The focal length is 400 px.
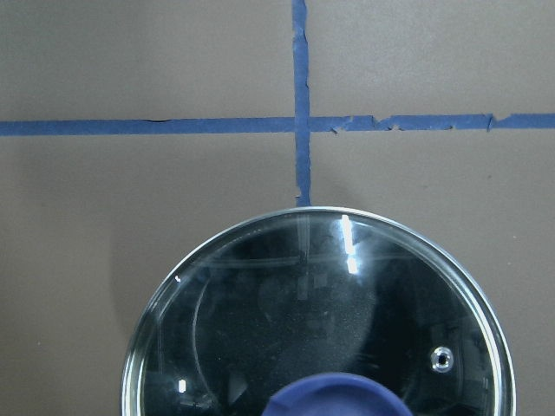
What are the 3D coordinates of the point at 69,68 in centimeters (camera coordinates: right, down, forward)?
(-13.9, -9.4, 26.8)

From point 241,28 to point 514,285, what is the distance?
9.85 inches

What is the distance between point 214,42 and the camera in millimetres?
268

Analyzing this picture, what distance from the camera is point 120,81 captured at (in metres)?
0.27

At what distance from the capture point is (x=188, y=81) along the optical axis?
26.8 cm

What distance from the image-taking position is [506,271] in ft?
0.88

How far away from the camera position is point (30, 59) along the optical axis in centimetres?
26.8

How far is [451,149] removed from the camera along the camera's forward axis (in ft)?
0.88

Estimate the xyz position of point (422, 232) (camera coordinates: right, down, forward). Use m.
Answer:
(0.096, 0.015, 0.269)

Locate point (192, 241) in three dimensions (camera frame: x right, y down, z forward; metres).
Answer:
(-0.057, 0.021, 0.269)

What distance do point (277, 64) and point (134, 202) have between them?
0.432 feet

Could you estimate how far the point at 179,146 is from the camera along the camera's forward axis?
0.27 meters

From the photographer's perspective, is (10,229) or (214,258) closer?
(214,258)

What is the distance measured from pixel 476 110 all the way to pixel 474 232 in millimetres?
81

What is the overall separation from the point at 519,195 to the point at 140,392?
0.27 m

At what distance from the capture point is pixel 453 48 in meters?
0.27

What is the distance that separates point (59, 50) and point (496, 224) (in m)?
0.31

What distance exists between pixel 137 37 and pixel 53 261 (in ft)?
0.52

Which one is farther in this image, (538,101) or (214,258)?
(538,101)

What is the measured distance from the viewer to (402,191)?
0.881 ft
